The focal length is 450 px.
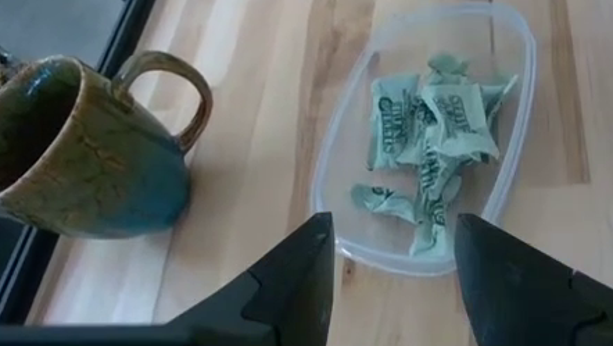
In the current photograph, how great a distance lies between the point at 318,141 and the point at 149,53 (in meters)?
0.117

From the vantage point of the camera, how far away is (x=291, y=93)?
0.340 meters

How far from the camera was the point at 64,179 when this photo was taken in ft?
0.843

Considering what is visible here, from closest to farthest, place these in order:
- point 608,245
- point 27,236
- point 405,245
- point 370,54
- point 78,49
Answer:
1. point 608,245
2. point 405,245
3. point 370,54
4. point 27,236
5. point 78,49

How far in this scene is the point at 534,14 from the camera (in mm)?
261

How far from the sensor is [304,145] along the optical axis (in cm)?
31.3

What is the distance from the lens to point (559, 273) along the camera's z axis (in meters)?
0.070

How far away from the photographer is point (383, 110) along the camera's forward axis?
0.256 m

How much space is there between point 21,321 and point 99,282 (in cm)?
7.8

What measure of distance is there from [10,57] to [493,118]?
3410mm

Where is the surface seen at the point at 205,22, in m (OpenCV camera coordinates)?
(-0.095, -0.144, 0.438)

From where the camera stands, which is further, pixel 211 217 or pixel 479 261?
pixel 211 217

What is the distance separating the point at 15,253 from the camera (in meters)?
0.393

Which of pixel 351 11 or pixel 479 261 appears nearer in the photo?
pixel 479 261

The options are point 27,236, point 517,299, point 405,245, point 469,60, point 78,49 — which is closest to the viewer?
point 517,299

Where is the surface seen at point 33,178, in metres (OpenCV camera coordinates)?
(-0.141, 0.002, 0.249)

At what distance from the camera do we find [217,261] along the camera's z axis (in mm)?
309

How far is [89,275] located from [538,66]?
354mm

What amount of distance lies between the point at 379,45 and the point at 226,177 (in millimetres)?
146

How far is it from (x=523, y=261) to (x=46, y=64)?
31.0cm

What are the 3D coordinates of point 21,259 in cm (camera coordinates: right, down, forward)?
(-22.9, 6.9, 39.1)

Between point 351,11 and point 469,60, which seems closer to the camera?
point 469,60

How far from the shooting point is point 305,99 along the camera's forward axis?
33.0 cm
